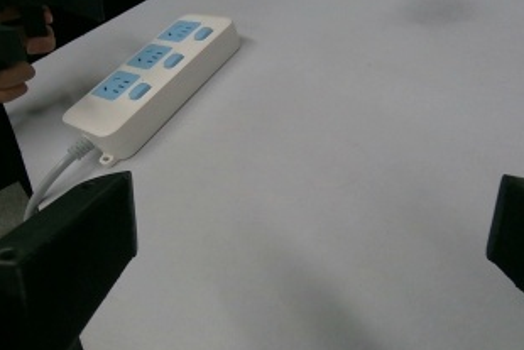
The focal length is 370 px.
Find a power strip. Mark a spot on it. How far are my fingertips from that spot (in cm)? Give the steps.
Where the fingertips would meet: at (302, 176), depth ≈ 11.2 cm
Power strip: at (152, 80), depth ≈ 30.5 cm
Ahead = object depth - fingertip depth = 30.5 - 11.2 = 19.3 cm
Right of the fingertips ≈ -10.9 cm
Down from the fingertips ≈ -6.9 cm
Distance = √(ahead² + right² + down²) = √(19.3² + (-10.9)² + (-6.9)²) = 23.2 cm
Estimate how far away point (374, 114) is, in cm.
24.3
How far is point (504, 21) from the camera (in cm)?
26.7
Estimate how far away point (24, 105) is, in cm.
42.8
